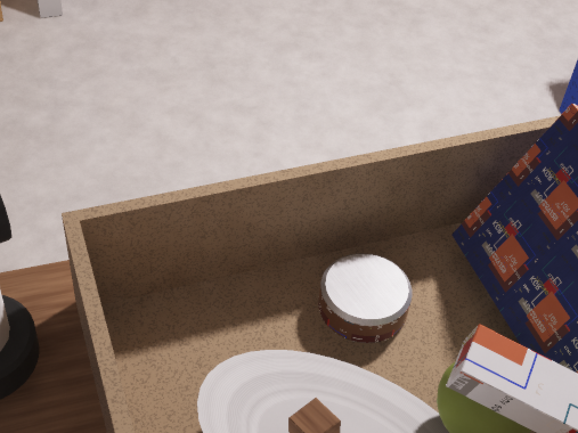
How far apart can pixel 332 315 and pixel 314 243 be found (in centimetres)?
9.2

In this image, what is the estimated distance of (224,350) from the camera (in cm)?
81.7

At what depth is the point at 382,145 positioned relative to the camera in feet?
7.30

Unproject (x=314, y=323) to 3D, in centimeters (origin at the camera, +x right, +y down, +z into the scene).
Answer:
(2.3, 9.9, 84.4)

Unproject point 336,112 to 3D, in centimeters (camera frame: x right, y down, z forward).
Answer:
(12.2, -26.7, 230.0)

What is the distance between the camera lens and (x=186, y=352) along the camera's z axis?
2.665 ft

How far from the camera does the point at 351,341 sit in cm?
83.2

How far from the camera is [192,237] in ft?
2.68

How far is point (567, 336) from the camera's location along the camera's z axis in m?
0.77

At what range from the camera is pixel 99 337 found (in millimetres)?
676

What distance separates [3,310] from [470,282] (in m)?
0.44

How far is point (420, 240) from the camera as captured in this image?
0.92 m

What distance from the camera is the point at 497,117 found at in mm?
2328

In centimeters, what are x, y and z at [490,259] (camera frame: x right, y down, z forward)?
(19.0, 4.0, 85.0)

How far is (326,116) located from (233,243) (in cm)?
147.6
